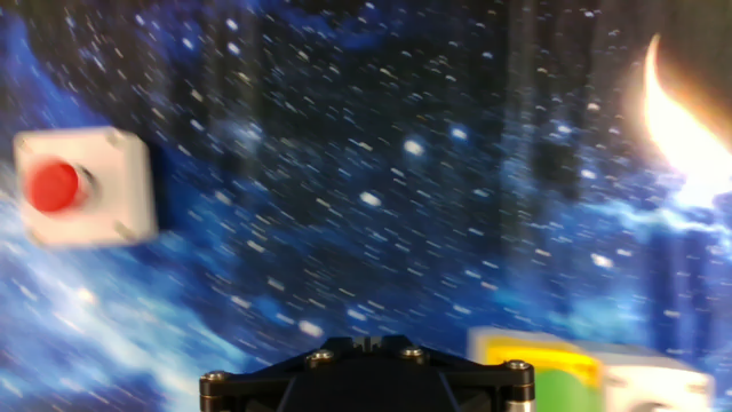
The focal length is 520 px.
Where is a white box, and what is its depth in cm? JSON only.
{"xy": [112, 222], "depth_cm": 36.5}
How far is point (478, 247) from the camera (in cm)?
39.7
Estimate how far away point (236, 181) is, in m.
0.387
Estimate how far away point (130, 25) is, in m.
0.379
